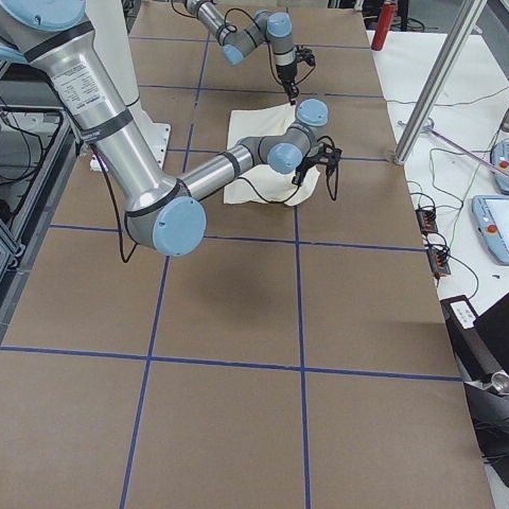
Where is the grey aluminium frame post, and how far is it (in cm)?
(434, 91), 118.6 cm
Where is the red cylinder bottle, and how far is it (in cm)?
(387, 16), 196.3 cm
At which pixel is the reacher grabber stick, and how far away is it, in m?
(429, 127), 1.687 m
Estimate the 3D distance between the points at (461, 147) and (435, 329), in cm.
95.2
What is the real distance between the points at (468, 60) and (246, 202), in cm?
161.8
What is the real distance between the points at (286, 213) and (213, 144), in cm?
42.4
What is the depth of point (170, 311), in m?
1.096
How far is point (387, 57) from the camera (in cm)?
204.3
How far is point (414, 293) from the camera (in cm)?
113.0
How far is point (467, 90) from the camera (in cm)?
188.1
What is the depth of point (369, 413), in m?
0.942
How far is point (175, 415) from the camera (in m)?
0.938
